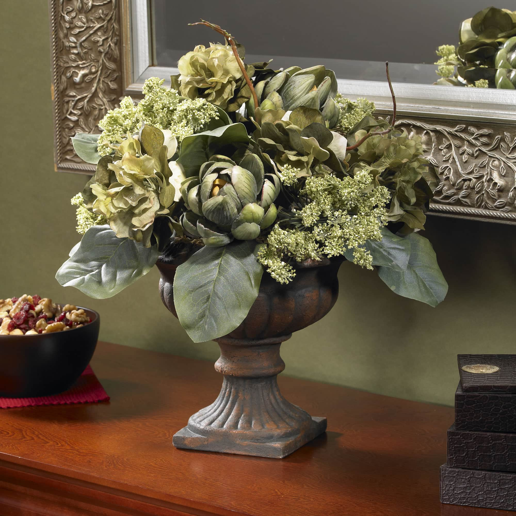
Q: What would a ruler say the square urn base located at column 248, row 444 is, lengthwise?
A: Roughly 18.4 cm
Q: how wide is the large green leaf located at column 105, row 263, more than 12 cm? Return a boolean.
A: False
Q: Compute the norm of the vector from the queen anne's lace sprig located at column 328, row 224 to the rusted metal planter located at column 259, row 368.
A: Roughly 21.2 cm
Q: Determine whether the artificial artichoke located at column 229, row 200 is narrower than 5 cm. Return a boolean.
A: False
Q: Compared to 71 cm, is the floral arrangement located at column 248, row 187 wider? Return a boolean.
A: False
